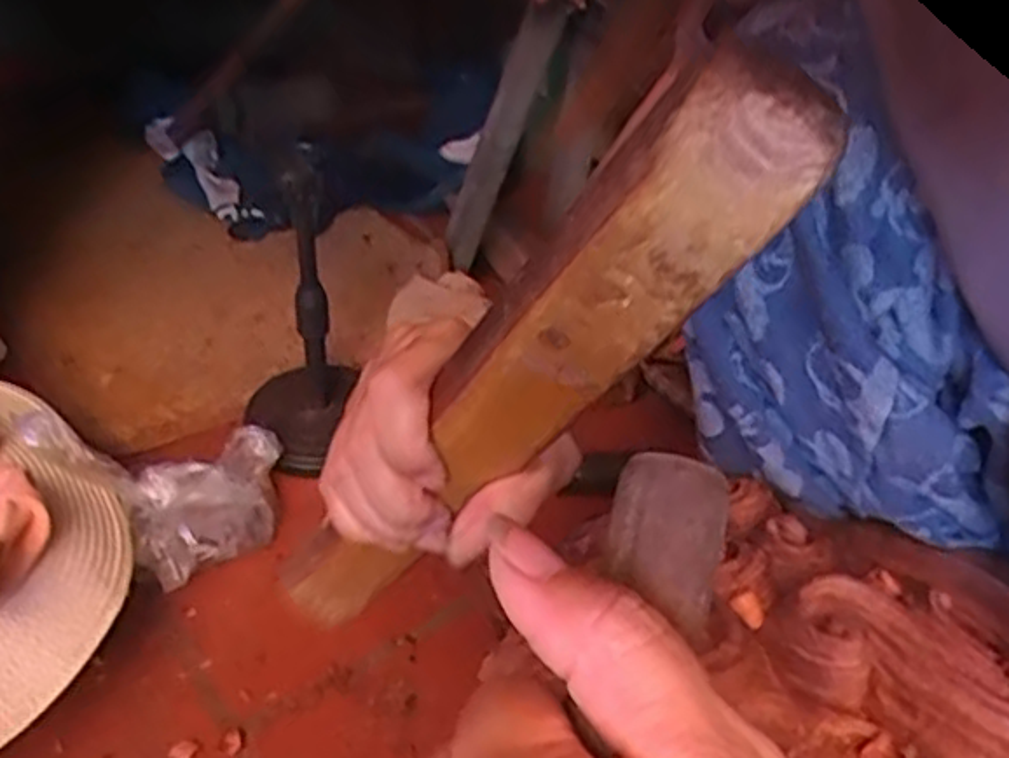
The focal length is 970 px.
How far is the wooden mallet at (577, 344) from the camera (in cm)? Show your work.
Opposite edges: (799, 70), (329, 623)
Physical span ≈ 23.0 cm
Span in the image = sqrt((799 - 329)^2 + (623 - 70)^2) = 726 px
Depth = focal length * physical span / span in the image = 970 * 23.0 / 726 = 30.7 cm
